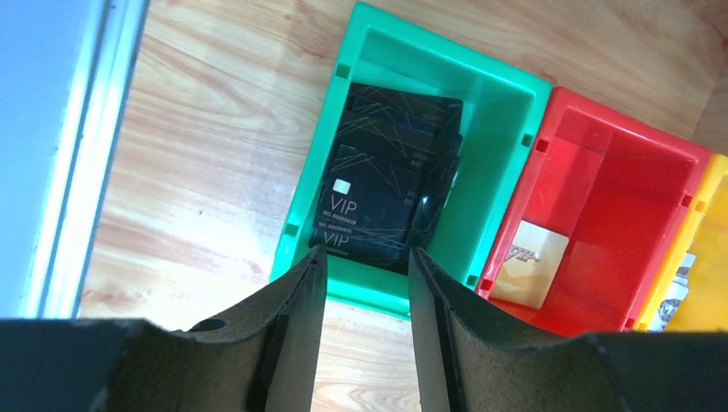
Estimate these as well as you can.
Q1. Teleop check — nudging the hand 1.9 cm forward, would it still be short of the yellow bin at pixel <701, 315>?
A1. Yes.

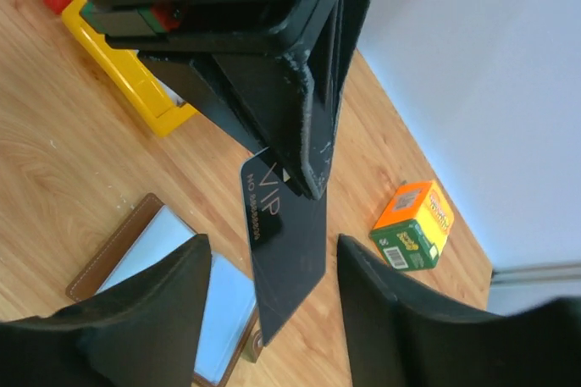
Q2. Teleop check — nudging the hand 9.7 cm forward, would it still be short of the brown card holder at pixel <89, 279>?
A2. No.

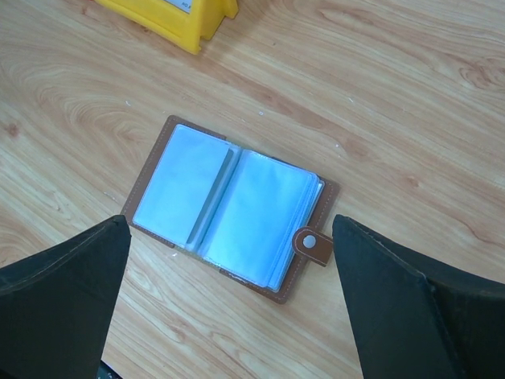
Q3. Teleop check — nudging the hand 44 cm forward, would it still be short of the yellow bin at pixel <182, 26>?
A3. No.

